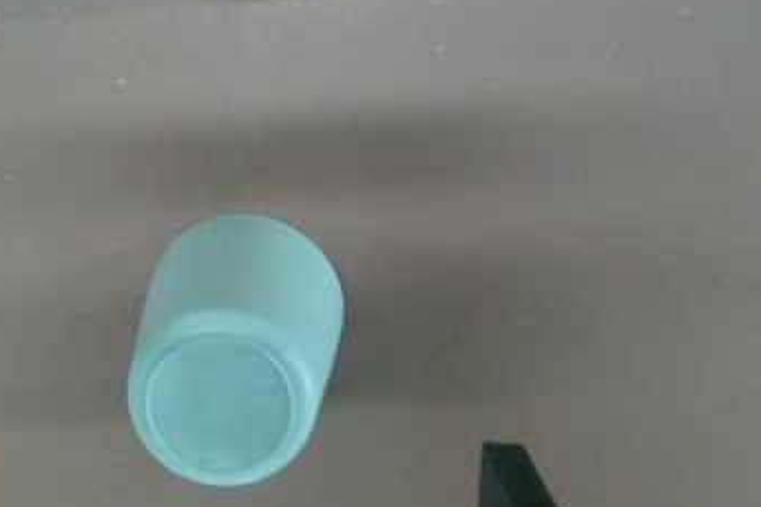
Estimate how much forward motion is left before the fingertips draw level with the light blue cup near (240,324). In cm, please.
8.4 cm
